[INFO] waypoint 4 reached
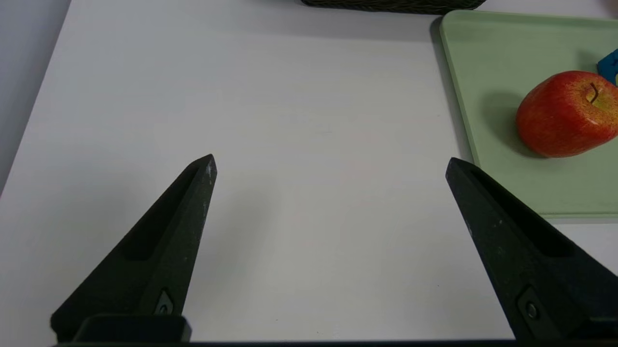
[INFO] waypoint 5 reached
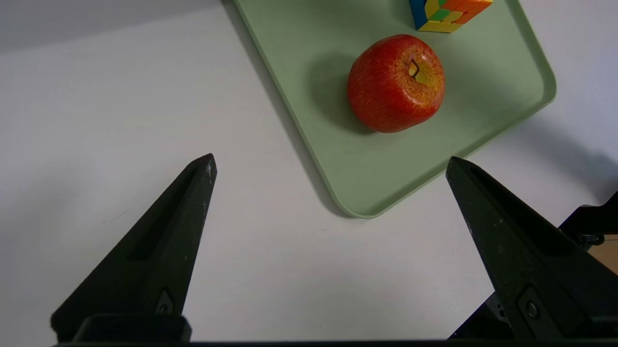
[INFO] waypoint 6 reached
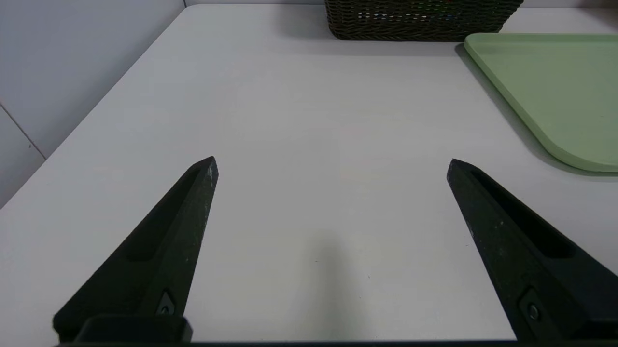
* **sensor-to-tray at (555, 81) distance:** 0.341 metres
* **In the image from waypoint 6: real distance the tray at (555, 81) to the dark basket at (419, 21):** 0.175 metres
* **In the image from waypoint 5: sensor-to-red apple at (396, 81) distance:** 0.234 metres
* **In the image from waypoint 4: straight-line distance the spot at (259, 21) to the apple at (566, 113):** 0.321 metres
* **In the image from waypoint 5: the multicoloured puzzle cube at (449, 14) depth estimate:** 0.324 metres
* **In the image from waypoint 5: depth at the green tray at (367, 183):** 0.287 metres
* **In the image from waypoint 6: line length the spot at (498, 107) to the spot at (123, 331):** 0.356 metres
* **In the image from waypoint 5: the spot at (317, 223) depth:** 0.265 metres
